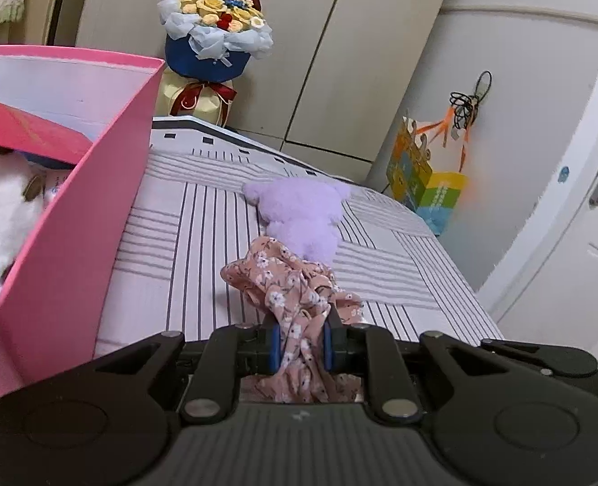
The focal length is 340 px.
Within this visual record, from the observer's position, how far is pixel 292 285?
0.473 feet

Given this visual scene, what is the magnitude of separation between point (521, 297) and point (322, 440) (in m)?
0.84

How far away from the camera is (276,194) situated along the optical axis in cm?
30.0

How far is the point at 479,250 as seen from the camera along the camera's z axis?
0.68m

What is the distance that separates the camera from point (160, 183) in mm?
308

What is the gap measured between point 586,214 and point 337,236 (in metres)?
0.69

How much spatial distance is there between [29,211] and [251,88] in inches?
34.28

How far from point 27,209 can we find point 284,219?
0.20 m

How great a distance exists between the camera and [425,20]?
2.838ft

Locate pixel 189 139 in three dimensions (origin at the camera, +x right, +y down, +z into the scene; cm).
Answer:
(-14.8, -13.8, 42.1)

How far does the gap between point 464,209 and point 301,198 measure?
596 mm

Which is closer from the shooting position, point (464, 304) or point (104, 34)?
point (464, 304)

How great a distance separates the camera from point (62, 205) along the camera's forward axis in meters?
0.09

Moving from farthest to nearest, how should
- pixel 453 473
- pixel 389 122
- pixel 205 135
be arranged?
1. pixel 389 122
2. pixel 205 135
3. pixel 453 473

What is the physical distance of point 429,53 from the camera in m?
0.96

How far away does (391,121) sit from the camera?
3.538ft

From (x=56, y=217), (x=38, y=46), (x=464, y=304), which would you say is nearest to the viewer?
(x=56, y=217)

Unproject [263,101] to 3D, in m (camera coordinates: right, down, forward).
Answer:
(-0.106, -0.419, 0.938)

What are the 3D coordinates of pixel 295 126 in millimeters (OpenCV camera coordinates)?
(-11, -365, 1014)

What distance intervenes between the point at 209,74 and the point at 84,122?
451mm

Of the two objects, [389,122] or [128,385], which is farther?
[389,122]

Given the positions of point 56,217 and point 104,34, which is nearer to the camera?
point 56,217

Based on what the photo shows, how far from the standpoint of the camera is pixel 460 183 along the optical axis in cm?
70.5
